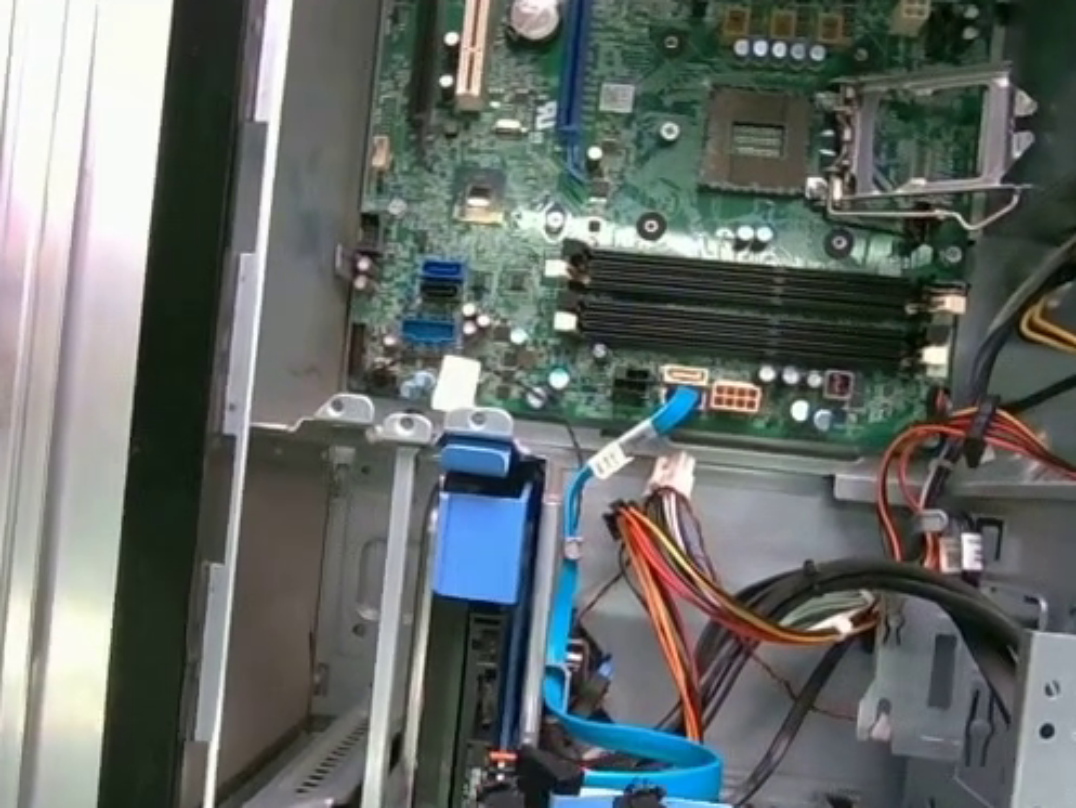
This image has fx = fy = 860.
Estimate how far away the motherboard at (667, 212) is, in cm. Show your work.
Physical size ≈ 24.6 cm
Edge pixels: (362, 212), (977, 212)
Size in pixels = 977 - 362 = 615 px
Depth = focal length · physical size / size in pixels = 860 · 24.6 / 615 = 34.4 cm
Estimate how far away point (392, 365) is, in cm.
36.2
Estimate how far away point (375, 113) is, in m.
0.364
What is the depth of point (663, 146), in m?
0.353
